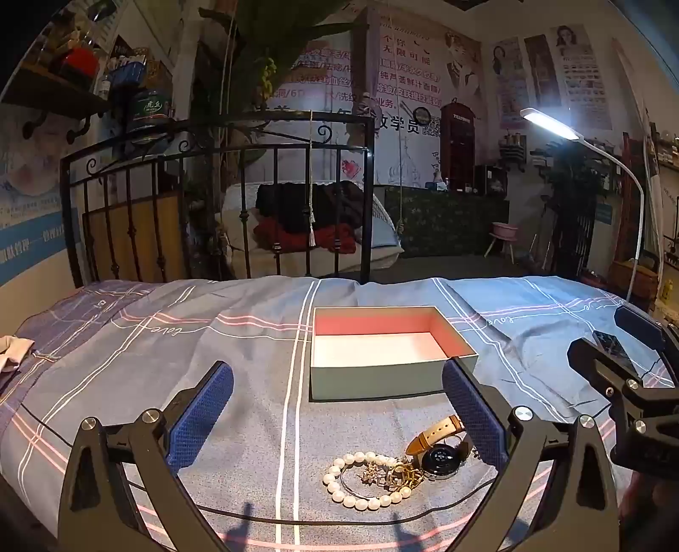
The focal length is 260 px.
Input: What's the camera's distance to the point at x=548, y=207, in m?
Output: About 2.123 metres from the camera.
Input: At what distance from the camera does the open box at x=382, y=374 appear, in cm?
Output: Estimated at 26.6 centimetres.
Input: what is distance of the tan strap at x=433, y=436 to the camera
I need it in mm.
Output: Maybe 171 millimetres.
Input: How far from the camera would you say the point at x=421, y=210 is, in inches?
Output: 97.1 inches.
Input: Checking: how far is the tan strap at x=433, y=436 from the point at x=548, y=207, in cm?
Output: About 314.9 centimetres apart.
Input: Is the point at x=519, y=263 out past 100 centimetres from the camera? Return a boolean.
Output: true
